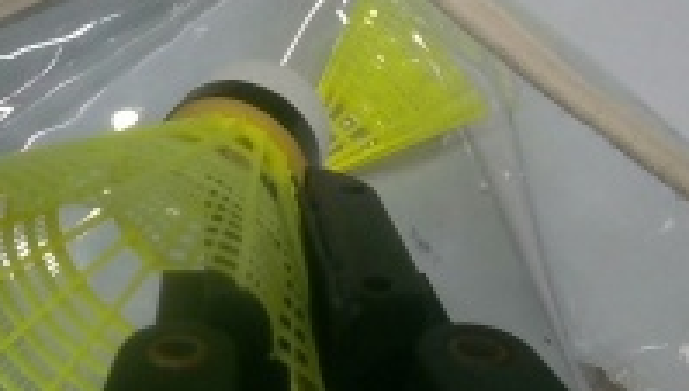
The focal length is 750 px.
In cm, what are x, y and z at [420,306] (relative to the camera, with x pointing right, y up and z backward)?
(0.8, -1.2, -8.4)

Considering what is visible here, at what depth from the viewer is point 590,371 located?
320mm

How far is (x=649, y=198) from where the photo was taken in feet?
1.098

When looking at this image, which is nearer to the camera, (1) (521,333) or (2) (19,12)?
(2) (19,12)

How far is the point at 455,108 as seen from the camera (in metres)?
0.316

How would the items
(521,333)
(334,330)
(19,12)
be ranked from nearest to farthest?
1. (334,330)
2. (19,12)
3. (521,333)

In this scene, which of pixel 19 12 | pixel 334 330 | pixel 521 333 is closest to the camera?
pixel 334 330

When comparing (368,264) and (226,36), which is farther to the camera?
(226,36)

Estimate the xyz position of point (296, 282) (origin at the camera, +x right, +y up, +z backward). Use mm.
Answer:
(-7, -11, -99)

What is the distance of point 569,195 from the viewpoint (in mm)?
328

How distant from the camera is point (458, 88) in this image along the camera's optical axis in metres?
0.321

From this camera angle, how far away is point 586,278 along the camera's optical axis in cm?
32.5

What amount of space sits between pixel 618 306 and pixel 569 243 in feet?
0.103

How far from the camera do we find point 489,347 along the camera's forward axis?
0.257 feet

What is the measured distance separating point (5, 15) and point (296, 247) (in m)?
0.229

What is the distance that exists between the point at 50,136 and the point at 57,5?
2.12 inches

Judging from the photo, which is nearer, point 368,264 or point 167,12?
point 368,264

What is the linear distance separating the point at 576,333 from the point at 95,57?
0.731ft

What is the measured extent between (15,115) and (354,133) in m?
0.134

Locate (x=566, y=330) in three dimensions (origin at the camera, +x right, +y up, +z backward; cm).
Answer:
(8.6, -5.4, -32.0)

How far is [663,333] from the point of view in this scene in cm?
32.9

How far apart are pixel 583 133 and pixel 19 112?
231mm

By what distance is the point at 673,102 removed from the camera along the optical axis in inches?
13.48
